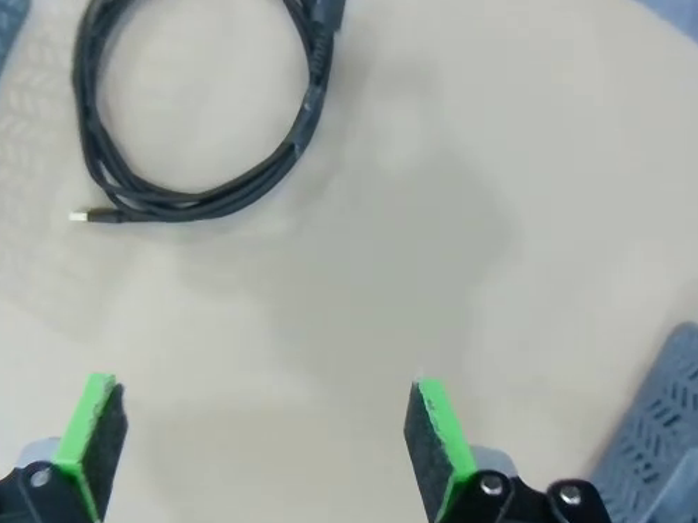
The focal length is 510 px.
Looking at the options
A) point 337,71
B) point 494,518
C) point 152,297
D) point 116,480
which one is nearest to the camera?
point 494,518

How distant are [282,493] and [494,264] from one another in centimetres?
19.6

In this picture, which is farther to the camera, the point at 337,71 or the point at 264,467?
the point at 264,467

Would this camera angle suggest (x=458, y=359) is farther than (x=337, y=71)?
Yes

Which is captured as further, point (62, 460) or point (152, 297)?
point (152, 297)

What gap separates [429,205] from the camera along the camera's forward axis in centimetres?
27.8

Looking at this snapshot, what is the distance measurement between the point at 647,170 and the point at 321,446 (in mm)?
263

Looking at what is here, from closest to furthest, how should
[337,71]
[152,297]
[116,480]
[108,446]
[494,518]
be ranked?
1. [494,518]
2. [108,446]
3. [337,71]
4. [152,297]
5. [116,480]

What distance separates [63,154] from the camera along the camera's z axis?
0.277m

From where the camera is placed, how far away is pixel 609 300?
0.284 m

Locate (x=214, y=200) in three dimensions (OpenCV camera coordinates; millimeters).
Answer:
(-71, -32, 262)

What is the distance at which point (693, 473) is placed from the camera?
209mm

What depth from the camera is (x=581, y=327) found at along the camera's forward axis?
28.7 cm

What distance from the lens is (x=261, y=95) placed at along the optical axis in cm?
27.1

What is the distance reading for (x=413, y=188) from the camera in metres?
0.277

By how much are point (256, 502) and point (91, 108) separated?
0.267 metres

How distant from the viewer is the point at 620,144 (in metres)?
0.270

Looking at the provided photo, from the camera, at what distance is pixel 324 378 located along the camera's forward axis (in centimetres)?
29.4

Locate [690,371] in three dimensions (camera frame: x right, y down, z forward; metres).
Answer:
(0.203, 0.067, 0.251)

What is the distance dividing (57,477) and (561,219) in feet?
0.902

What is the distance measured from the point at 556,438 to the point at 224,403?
0.212m

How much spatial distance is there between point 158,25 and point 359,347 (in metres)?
0.225

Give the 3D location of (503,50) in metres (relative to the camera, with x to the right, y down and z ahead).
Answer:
(0.088, -0.120, 0.264)
